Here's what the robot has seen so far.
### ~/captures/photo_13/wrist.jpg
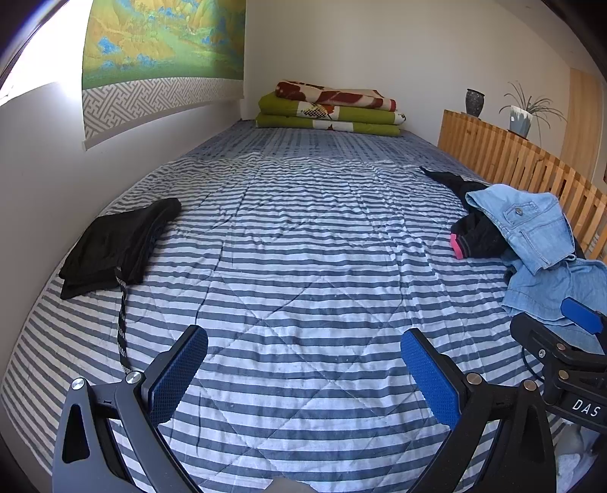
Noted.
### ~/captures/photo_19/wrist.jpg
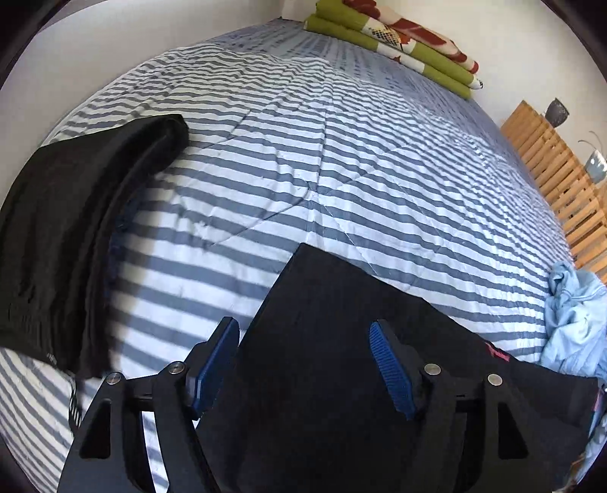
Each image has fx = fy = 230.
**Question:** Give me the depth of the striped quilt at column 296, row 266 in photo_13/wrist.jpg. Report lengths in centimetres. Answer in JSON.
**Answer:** {"value_cm": 32.6}

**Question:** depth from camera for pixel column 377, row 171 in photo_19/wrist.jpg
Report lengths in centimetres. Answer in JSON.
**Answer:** {"value_cm": 23.3}

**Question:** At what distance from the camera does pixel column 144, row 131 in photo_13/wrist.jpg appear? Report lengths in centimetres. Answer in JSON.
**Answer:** {"value_cm": 56.2}

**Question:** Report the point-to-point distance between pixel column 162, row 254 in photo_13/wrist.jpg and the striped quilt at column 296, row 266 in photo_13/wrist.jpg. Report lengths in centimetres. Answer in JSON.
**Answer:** {"value_cm": 22.7}

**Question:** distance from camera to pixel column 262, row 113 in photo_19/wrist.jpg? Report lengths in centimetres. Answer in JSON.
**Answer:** {"value_cm": 24.1}

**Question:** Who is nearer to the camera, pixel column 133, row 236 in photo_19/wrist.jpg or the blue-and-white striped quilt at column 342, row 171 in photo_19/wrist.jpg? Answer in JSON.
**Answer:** {"value": "pixel column 133, row 236 in photo_19/wrist.jpg"}

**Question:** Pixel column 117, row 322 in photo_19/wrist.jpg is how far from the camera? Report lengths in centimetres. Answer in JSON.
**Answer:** {"value_cm": 11.6}

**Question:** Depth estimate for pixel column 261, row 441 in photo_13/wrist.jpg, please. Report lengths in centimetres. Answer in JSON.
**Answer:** {"value_cm": 15.5}

